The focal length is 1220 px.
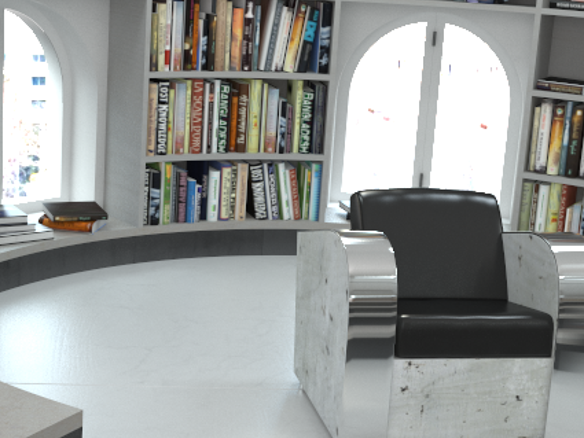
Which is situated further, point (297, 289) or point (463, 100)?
point (463, 100)

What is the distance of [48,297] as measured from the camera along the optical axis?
5.10 meters

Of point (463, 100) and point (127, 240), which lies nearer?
point (127, 240)

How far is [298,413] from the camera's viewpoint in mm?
4050

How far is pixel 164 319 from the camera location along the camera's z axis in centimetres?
492

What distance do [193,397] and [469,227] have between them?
111cm

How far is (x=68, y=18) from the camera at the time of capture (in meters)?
5.58

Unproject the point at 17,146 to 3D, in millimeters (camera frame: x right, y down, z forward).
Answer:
(-5936, -1572, 26052)

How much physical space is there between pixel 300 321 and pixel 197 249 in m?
1.72

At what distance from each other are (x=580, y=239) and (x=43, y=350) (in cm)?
196

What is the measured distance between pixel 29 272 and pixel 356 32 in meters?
2.09

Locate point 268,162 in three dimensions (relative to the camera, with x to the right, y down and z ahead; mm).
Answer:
(-116, -275, 5966)

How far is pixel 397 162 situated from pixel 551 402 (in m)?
27.7

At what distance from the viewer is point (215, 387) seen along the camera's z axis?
423 centimetres

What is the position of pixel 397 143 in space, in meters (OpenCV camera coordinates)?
(2.69, -1.93, 31.34)

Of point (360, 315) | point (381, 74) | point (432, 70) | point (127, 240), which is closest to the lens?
point (360, 315)

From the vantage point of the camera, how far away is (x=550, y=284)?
3.84 metres

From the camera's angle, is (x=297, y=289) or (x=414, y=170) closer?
(x=297, y=289)

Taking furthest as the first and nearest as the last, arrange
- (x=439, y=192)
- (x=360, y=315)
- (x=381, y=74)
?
(x=381, y=74)
(x=439, y=192)
(x=360, y=315)

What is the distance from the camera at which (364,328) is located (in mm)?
3647

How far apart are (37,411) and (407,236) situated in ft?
6.08

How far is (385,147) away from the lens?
31.3 meters

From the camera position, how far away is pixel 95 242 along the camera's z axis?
5531 millimetres
